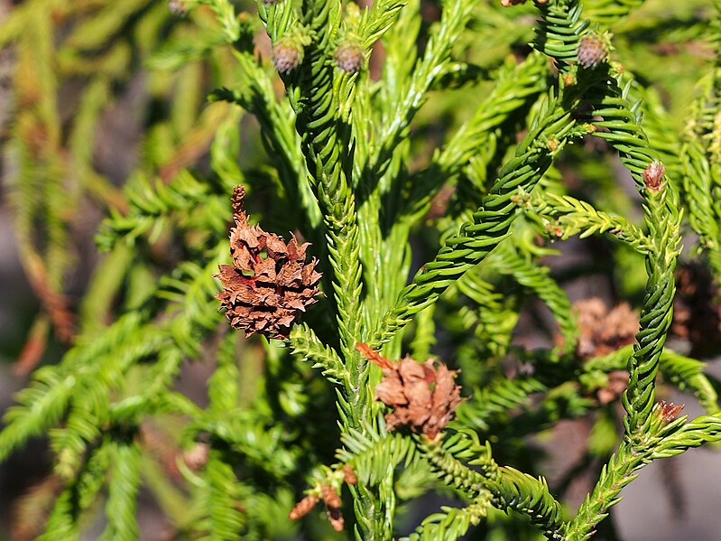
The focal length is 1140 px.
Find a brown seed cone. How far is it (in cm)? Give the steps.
Pixel: (264, 278)
Opposite edges: (239, 186), (281, 336)
Apparent size = sqrt((281 - 239)^2 + (336 - 186)^2) = 156 px
Physical size: about 2.8 cm
Distance from the camera = focal length * physical size / apparent size = 1140 * 2.8 / 156 = 20.5 cm
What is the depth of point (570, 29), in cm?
21.2
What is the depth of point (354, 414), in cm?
21.7
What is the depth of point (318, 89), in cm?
20.3
